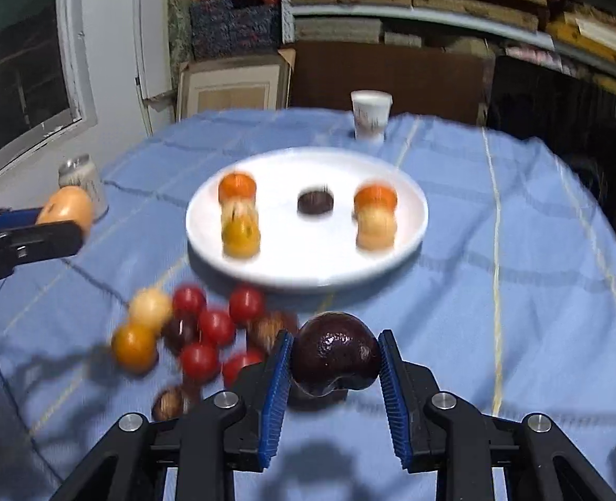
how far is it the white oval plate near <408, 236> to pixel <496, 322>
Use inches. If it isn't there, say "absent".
4.6 inches

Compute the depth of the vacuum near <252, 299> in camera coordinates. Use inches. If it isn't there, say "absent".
absent

